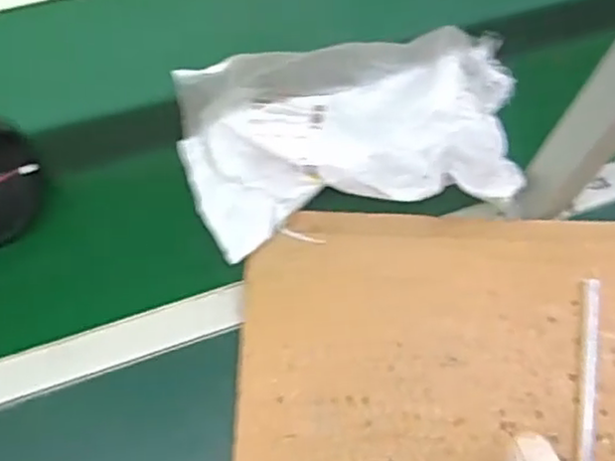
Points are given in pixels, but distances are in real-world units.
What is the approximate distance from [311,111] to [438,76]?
136mm

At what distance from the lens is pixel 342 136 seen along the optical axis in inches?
25.32

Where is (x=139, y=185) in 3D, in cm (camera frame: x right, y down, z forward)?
(-18.3, -5.0, 75.5)

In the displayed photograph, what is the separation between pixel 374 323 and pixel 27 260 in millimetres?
395

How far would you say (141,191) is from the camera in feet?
2.48

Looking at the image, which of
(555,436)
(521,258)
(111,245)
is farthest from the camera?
(111,245)

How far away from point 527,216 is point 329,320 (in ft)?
0.76

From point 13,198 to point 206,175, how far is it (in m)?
0.18

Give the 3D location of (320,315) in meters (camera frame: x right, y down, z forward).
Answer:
(0.013, 0.079, 0.645)

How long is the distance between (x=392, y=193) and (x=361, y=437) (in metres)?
0.23

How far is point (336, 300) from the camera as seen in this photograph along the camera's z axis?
2.135 feet

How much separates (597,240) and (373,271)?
23.4cm

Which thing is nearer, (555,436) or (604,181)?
(555,436)

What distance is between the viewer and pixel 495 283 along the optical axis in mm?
667

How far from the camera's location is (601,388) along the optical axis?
2.096 feet

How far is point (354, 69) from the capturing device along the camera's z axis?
676 mm

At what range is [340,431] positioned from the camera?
0.61 m

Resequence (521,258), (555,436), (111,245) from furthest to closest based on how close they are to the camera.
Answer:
1. (111,245)
2. (521,258)
3. (555,436)

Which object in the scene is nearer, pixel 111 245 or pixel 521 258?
pixel 521 258

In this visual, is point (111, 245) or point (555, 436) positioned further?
point (111, 245)

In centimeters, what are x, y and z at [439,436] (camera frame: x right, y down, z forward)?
(11.8, 18.2, 61.2)

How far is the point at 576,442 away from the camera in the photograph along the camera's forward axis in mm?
610

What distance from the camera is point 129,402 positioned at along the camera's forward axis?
0.66 metres
